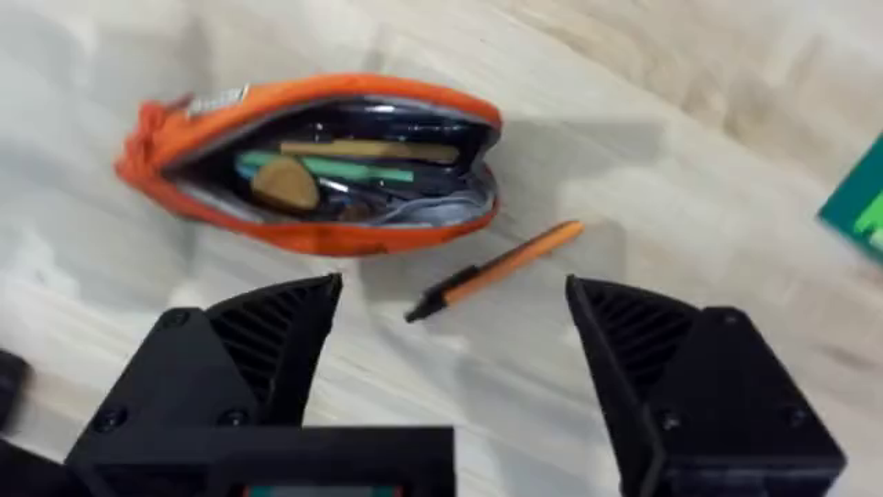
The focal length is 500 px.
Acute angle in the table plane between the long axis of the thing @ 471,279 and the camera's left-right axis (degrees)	28 deg
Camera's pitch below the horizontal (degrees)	78 deg
